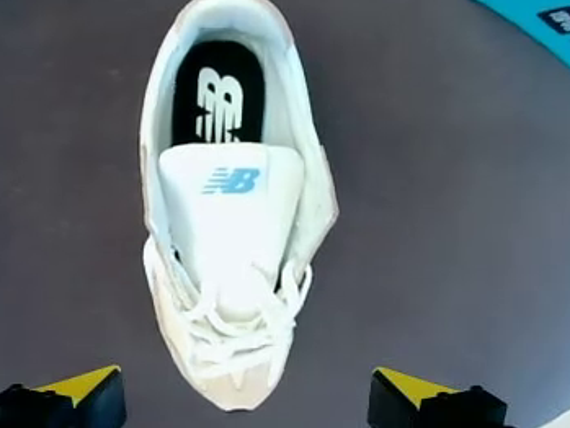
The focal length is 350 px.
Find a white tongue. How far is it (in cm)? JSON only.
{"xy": [229, 198], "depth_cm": 16.5}
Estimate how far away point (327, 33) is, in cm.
23.3
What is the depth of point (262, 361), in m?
0.217
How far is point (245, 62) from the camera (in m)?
0.195
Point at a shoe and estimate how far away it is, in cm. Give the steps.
Location: (229, 240)
Endpoints: (144, 203), (335, 196)
Apparent size = sqrt((335 - 144)**2 + (203 - 196)**2) = 191 px
True size ~ 9.2 cm
Distance = focal length * true size / apparent size = 350 * 9.2 / 191 = 16.9 cm
